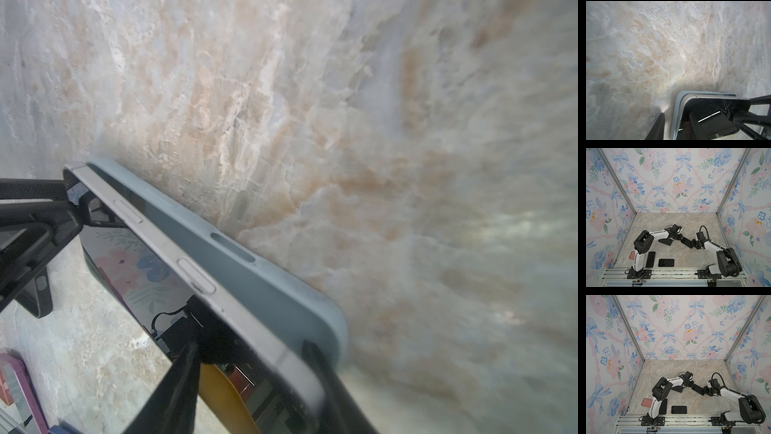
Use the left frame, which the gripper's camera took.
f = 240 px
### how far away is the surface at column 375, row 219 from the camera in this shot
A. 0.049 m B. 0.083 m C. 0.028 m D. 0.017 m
B.

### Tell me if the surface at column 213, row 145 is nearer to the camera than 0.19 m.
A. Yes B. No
A.

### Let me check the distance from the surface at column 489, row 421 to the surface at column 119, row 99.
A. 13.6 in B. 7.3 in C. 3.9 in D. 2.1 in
B.

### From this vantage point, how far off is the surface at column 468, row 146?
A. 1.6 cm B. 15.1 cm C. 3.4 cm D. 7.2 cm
D.

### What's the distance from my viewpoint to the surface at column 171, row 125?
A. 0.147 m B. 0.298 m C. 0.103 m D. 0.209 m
C.

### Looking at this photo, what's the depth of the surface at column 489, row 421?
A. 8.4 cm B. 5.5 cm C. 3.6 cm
A.

